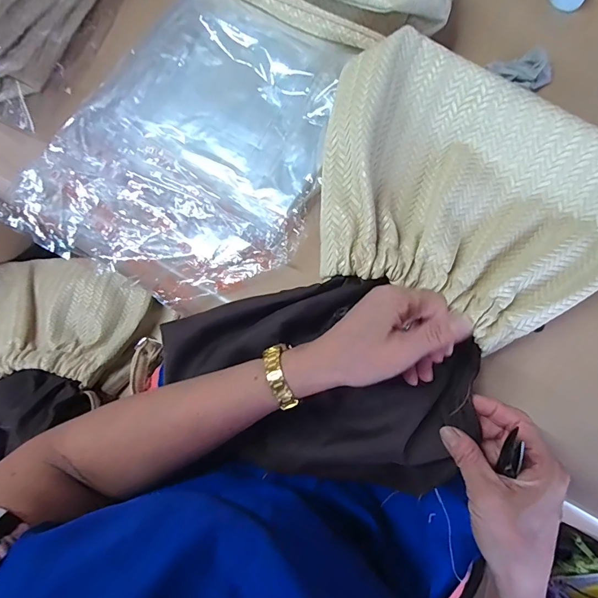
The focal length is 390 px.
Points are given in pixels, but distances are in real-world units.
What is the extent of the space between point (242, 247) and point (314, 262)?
7.1 cm

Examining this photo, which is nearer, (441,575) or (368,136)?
(368,136)

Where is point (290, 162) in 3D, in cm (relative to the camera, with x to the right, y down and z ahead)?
(-0.6, -14.0, 40.9)

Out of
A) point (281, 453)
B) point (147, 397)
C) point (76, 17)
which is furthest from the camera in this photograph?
point (76, 17)

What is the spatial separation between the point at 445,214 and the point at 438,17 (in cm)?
21.4

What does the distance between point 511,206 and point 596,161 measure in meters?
0.08

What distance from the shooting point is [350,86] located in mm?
367

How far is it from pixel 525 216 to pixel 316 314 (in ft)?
0.72

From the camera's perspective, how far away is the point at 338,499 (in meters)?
0.36

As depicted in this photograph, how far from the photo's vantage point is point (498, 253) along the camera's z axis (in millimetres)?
345

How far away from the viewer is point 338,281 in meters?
0.35

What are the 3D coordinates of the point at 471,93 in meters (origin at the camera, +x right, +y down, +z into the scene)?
(0.163, -0.193, 0.356)

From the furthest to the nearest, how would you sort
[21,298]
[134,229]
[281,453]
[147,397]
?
1. [21,298]
2. [134,229]
3. [281,453]
4. [147,397]

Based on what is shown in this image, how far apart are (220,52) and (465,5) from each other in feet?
0.96

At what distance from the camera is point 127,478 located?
300 millimetres

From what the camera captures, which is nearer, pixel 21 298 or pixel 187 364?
pixel 187 364

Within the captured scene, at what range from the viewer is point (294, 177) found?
40.4 centimetres

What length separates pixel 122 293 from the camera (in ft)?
2.38

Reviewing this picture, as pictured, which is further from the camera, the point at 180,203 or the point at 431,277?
the point at 180,203

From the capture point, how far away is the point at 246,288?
39.8 centimetres

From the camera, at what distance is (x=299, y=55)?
428mm

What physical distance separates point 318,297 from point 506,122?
240 mm

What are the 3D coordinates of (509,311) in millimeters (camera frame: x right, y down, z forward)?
(184, 11, 324)
